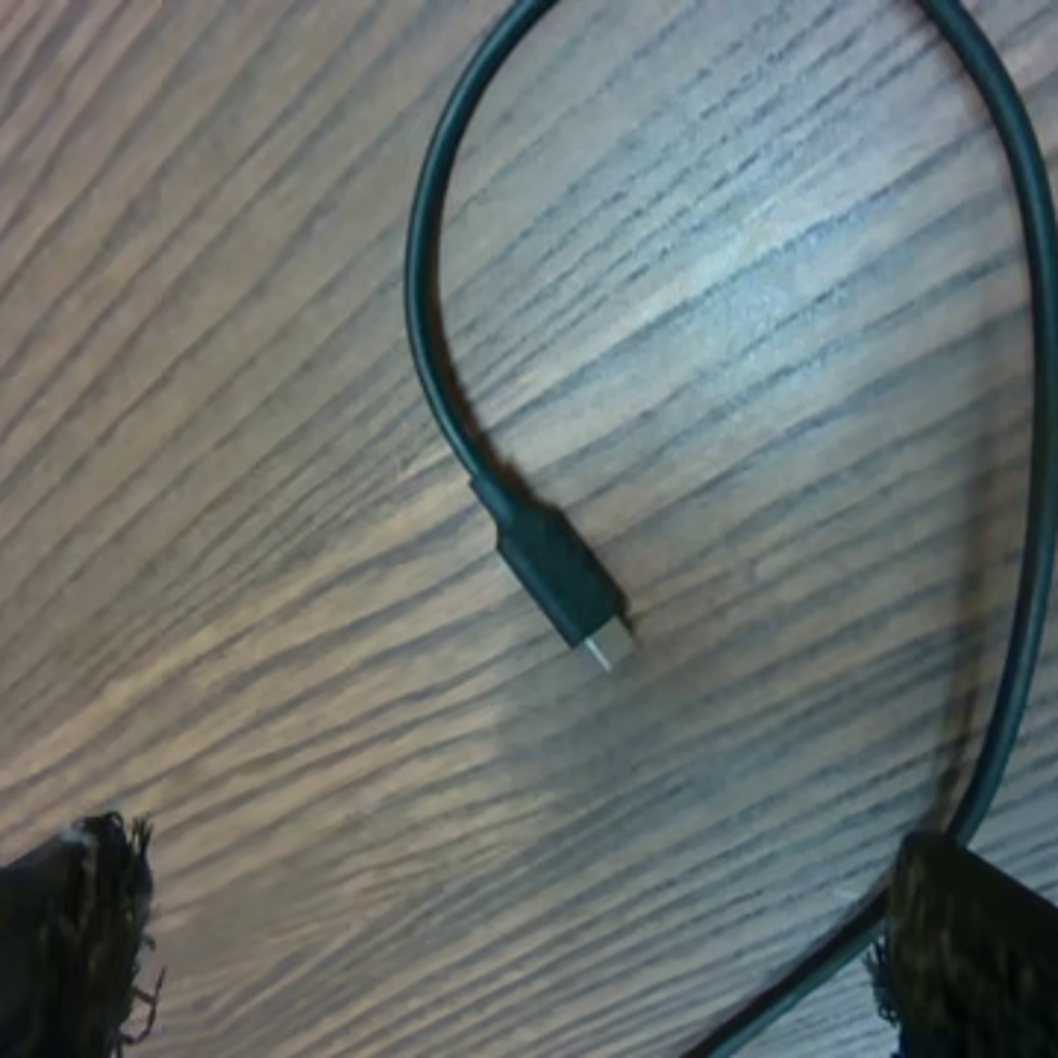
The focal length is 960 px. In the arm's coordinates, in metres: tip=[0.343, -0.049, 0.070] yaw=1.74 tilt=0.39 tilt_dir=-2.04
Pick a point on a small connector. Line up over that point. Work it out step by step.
Small connector: pixel (568, 583)
Where the gripper would land: (674, 637)
Offset right in the image ≈ -0.018 m
Offset up in the image ≈ 0.008 m
Image right, in the arm's axes = (cos(yaw), sin(yaw)) = (cos(1.74), sin(1.74)) = (-0.168, 0.986)
Image up, in the arm's axes = (-sin(yaw), cos(yaw)) = (-0.986, -0.168)
Move = offset right · image right + offset up · image up = -0.018 · (-0.168, 0.986) + 0.008 · (-0.986, -0.168) = (-0.005, -0.019) m
New position = tip + move = (0.343, -0.049) + (-0.005, -0.019) = (0.338, -0.068) m
Length of the move = √((-0.005)² + (-0.019)²) = 0.01965 m
Lined up before moving (within 0.02 m)? 0.01965 < 0.02, so yes
